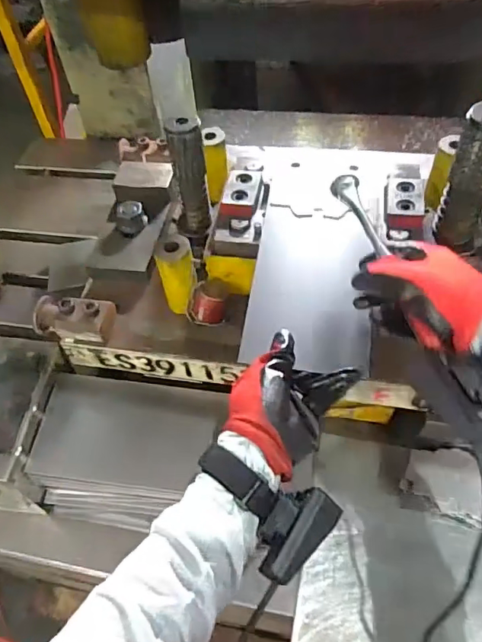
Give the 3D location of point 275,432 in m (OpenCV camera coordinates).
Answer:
(0.026, 0.087, 0.388)

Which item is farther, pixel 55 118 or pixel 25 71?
pixel 55 118

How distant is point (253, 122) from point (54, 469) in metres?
1.126

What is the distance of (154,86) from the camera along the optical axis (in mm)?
960

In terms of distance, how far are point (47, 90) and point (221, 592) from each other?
118.9 cm

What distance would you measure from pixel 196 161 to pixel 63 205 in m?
0.440

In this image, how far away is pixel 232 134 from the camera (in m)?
1.318

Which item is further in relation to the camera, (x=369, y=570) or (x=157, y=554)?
(x=369, y=570)

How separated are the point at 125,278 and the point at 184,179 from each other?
0.148 metres

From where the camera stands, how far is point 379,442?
60.6cm

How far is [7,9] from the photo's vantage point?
1013 millimetres

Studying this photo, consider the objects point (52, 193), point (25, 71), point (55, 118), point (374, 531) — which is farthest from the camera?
point (55, 118)

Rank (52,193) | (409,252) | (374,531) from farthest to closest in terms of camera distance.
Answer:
1. (52,193)
2. (374,531)
3. (409,252)

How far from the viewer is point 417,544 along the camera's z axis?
0.564 metres

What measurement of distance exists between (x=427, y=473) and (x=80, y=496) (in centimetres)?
40.2

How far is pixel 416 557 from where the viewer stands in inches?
22.01

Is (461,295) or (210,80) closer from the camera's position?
(461,295)

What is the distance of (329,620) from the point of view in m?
0.509

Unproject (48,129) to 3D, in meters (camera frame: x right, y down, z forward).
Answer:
(-0.478, -0.476, 1.208)

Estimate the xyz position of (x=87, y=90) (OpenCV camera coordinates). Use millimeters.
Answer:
(-309, -465, 985)

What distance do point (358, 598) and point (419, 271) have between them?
35.3cm

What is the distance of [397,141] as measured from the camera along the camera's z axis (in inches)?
52.11

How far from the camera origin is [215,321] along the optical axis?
1.860ft
